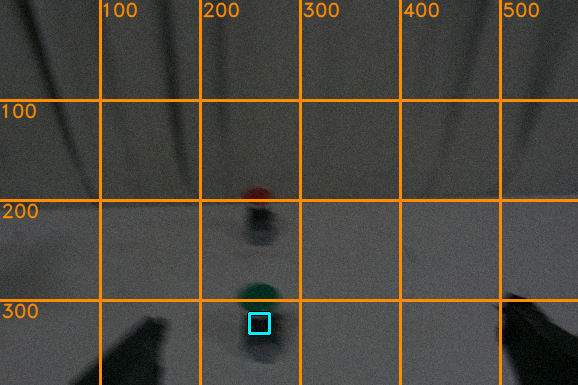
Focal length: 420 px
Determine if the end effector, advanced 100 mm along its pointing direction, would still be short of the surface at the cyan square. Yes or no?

yes

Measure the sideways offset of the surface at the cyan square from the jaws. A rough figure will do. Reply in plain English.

30 mm left, roughly.

